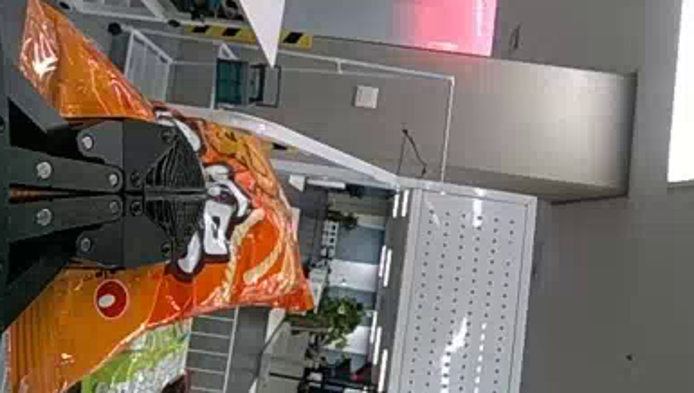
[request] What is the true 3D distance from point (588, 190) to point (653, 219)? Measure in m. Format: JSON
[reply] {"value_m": 0.38}
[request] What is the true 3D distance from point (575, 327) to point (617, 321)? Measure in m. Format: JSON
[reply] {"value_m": 0.38}
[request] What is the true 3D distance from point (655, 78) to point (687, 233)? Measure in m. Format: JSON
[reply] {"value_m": 0.89}
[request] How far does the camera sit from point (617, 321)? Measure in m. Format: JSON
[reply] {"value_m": 2.16}
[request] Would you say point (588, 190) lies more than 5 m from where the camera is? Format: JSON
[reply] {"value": false}
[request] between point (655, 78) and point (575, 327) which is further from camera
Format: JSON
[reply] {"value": "point (575, 327)"}
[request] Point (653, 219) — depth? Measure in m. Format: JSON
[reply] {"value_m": 2.02}
